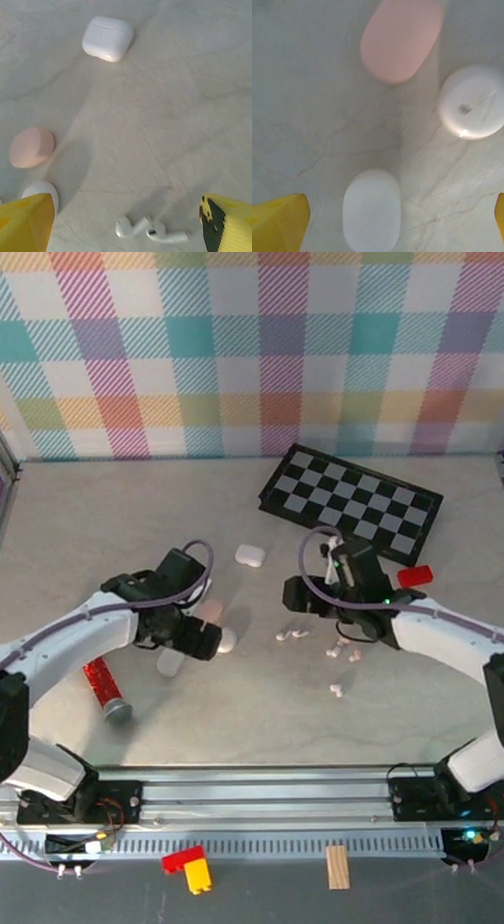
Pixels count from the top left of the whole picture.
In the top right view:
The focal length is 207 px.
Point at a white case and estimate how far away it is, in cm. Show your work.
Location: (371, 209)
Edge pixels: (342, 210), (400, 210)
Size in the image = 400 - 342 = 58 px
Real size ≈ 4.0 cm
Depth = focal length * real size / size in the image = 207 * 4.0 / 58 = 14.3 cm
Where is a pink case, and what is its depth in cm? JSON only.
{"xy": [400, 40], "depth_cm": 12.5}
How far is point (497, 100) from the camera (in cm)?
13.4
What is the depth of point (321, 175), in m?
0.163
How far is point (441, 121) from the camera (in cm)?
15.6
